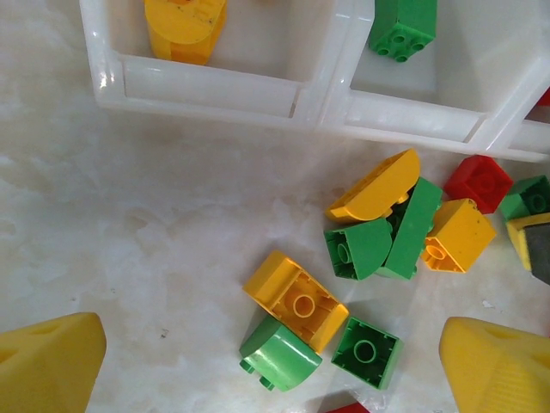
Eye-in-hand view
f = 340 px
For this image, determine the depth of the containers at 224,86. Tell me briefly. 179 mm.
Could you estimate how far the yellow lego at 185,26 is from the camera? Tell me briefly. Looks like 185 mm.
Seen from the camera, which is farther off, the green lego at 402,26 or the point at 49,386? Answer in a sentence. The green lego at 402,26 is further away.
Can you see whether the point at 536,58 or the point at 507,186 is farther from the camera? Answer in a sentence. The point at 507,186, it's more distant.
The green lego at 402,26 is how far from the point at 144,393? Tell me briefly. Best guess: 275 mm.
Range to the point at 144,393? Tell me briefly. About 191 mm from the camera.
